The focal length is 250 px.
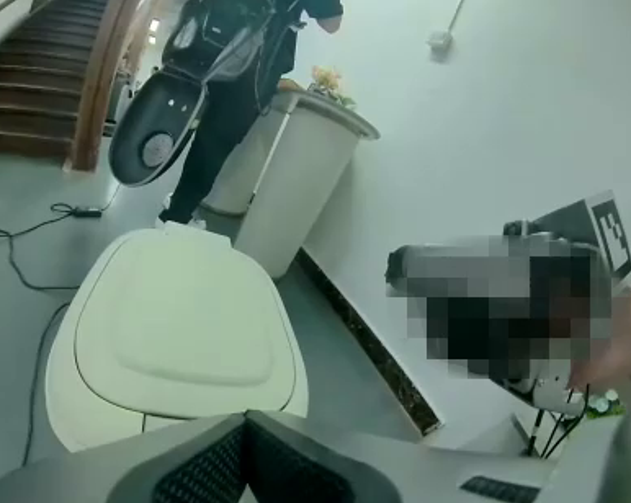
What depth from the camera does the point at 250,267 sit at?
12.56 inches

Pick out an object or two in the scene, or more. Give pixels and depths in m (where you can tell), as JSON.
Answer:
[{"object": "bag", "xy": [247, 15]}, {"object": "white pedestal", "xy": [295, 182], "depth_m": 0.968}, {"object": "staircase", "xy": [17, 48]}]

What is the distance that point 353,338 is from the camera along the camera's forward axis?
112.1 cm

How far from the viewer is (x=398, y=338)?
1013 mm

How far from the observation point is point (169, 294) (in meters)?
0.191

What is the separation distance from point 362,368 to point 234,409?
948 millimetres

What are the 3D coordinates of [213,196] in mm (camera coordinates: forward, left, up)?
(1488, 638, 369)

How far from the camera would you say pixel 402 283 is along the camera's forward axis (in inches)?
6.10

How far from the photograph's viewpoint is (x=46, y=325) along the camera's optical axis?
36.4 centimetres

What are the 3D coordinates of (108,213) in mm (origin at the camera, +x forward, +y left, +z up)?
(900, 946, 217)

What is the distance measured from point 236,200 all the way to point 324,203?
2.308 ft

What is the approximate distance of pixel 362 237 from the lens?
48.08 inches

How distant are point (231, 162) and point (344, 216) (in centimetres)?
73.8

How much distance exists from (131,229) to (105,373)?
41.70 inches

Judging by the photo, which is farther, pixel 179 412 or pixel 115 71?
pixel 115 71

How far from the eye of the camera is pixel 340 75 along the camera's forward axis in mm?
1331

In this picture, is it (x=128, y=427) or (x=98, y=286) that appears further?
(x=98, y=286)

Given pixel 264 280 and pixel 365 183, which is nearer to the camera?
pixel 264 280
